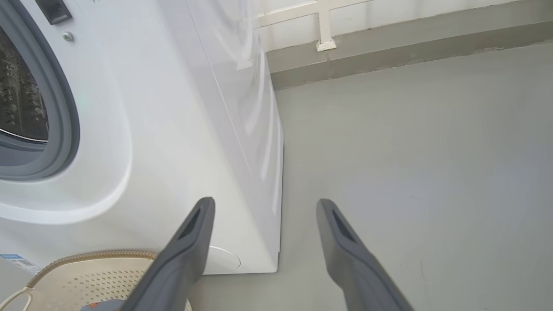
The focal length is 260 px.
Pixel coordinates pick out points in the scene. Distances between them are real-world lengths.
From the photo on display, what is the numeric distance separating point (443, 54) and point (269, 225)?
0.867m

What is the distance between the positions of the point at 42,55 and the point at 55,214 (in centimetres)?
27.4

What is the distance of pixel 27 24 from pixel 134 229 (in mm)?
277

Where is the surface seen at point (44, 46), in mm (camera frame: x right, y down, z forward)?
(-205, -97, 212)

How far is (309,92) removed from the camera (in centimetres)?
92.9

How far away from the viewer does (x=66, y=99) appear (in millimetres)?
245

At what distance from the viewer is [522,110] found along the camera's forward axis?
2.088 feet

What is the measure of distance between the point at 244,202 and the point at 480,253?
382 mm

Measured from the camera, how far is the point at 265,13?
92.4 centimetres

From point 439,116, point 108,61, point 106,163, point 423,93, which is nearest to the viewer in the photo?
point 108,61

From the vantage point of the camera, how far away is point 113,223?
356 millimetres

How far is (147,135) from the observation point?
24.8 cm

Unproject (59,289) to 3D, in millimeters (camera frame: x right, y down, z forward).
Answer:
(-382, 237, 415)

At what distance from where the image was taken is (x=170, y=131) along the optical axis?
243mm

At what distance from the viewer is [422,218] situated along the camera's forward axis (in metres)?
0.481

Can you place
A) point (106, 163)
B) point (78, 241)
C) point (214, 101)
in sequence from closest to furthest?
point (214, 101) → point (106, 163) → point (78, 241)

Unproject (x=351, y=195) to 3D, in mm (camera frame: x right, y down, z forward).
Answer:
(156, 83, 556)

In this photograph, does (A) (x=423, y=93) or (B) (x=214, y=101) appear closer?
(B) (x=214, y=101)

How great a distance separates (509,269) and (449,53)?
0.755m

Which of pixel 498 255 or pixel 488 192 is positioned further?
pixel 488 192

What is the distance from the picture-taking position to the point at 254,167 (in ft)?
1.183

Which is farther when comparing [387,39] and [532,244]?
[387,39]

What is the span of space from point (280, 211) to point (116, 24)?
0.428 m
